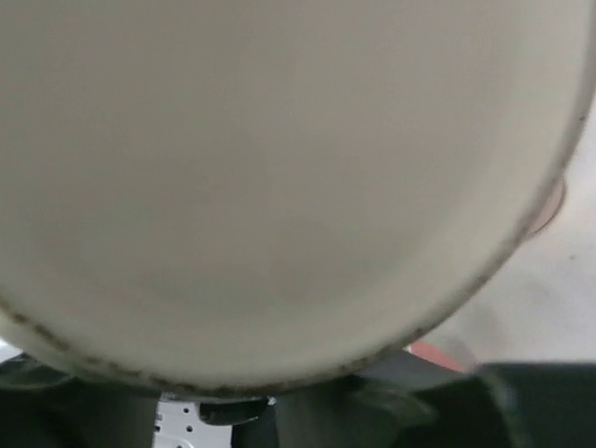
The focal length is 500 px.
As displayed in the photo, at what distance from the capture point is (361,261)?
0.072 metres

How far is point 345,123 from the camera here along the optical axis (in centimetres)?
6.9

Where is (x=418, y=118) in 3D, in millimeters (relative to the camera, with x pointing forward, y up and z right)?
(71, 14, 16)

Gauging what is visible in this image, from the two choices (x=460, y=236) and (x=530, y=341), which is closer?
(x=460, y=236)

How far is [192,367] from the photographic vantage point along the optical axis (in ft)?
0.211

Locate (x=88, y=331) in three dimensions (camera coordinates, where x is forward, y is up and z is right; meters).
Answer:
(0.060, -0.013, -0.026)

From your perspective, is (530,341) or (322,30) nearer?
(322,30)

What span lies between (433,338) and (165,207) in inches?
19.38

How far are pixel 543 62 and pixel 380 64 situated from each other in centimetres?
2.1

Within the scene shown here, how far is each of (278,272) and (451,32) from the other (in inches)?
1.55

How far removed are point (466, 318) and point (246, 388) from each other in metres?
0.468

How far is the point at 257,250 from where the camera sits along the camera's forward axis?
0.223 feet

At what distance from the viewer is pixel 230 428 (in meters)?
0.451

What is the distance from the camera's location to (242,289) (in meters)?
0.068

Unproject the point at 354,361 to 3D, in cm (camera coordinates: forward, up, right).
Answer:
(7.0, -1.9, 0.7)

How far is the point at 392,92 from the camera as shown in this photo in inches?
2.73

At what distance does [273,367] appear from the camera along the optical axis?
0.221 ft

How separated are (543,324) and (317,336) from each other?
418 mm

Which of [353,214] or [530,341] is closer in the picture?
[353,214]

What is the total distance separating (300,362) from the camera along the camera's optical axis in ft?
0.223

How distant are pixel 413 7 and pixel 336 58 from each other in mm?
12
